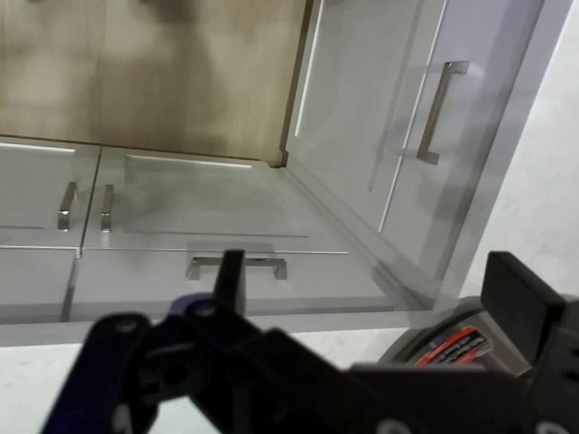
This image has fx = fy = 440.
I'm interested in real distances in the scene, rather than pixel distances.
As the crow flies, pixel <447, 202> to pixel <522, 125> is 15.2 cm.
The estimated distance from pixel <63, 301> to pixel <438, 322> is 46.3 cm.
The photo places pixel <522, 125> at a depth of 49.6 cm.
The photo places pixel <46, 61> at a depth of 112.4 cm.
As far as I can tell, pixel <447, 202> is 61.8 cm from the camera.
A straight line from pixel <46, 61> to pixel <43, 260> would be 75.9 cm long.
